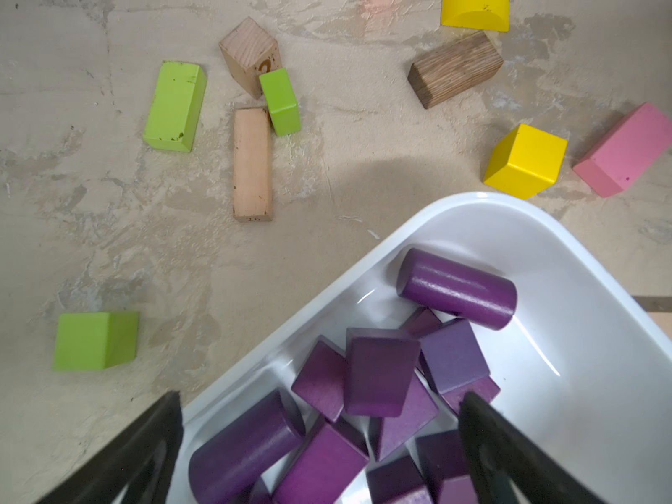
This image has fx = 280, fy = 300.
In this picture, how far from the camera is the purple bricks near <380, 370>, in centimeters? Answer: 13.7 centimeters
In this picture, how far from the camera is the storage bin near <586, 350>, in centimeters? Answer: 15.7 centimeters
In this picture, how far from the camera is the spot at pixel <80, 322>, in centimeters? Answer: 15.5 centimeters
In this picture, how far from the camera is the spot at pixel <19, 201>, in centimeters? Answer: 19.5 centimeters
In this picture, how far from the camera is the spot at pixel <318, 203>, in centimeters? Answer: 20.0 centimeters
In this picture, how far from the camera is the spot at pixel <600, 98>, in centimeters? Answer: 21.8 centimeters
